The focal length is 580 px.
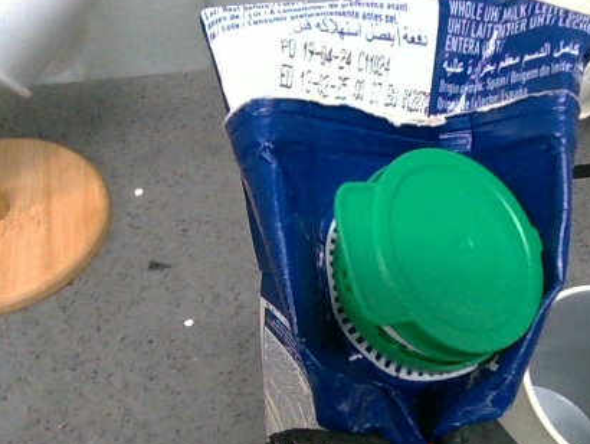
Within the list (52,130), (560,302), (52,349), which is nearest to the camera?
(560,302)

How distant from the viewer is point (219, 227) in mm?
372

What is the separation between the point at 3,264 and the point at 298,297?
30.4 cm

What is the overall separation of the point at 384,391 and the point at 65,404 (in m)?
0.255

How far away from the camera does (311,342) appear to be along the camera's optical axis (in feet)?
0.261

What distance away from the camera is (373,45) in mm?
89

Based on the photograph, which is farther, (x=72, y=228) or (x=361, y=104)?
(x=72, y=228)

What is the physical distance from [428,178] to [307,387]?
0.034 meters

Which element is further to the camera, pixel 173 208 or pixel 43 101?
pixel 43 101

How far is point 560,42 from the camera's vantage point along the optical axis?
3.51 inches

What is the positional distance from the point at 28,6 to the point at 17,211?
5.36 inches

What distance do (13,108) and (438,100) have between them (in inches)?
16.53

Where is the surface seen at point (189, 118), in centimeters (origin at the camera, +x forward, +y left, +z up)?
(44.0, 7.6, 7.4)

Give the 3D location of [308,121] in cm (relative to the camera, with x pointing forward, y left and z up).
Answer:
(8.6, -0.2, 1.4)

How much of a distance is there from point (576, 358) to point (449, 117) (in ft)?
0.711

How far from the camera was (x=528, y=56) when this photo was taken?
0.090 m

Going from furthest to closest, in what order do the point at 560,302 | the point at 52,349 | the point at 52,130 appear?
the point at 52,130, the point at 52,349, the point at 560,302

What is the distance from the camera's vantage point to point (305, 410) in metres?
0.083

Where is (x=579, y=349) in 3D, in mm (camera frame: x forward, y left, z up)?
(253, -133, -59)

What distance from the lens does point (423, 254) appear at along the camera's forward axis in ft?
0.245

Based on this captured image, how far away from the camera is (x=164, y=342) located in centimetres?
31.7

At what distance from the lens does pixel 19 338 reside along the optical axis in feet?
1.045
